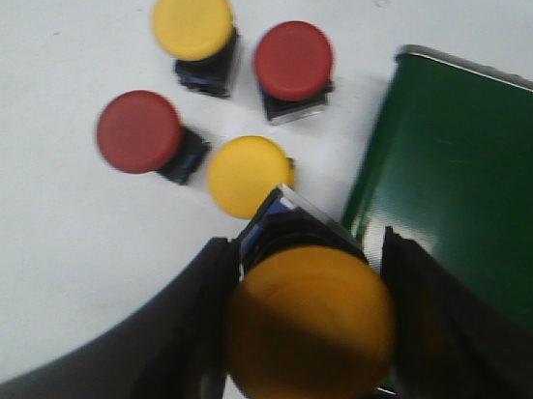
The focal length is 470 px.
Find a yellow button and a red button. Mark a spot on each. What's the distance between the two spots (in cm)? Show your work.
Yellow button: pixel (192, 14), depth ≈ 22.4 cm
Red button: pixel (293, 59), depth ≈ 22.3 cm
Offset in the image plane ≈ 5.2 cm
Depth offset = 22.4 - 22.3 = 0.1 cm
Distance = √(offset in the image plane² + depth offset²) = √(5.2² + 0.1²) = 5.2 cm
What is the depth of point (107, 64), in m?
0.296
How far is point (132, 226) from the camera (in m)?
0.284
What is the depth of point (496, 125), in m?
0.227
